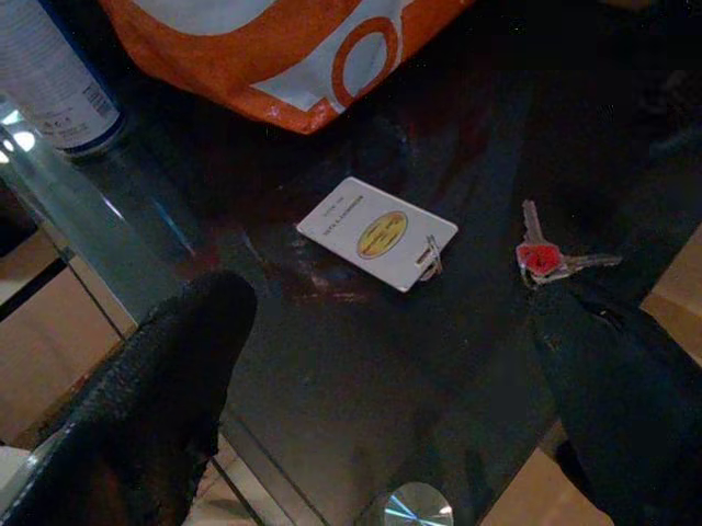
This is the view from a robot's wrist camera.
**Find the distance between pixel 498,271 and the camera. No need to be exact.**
241 millimetres or so.

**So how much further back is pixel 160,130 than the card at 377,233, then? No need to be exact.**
by 91 millimetres

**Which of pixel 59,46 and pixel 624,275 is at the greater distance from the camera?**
I'd go with pixel 59,46.

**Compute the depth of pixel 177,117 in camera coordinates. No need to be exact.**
About 355 millimetres.

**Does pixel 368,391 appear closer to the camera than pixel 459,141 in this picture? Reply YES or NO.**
YES

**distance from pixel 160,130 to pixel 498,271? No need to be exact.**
Close to 277 millimetres.

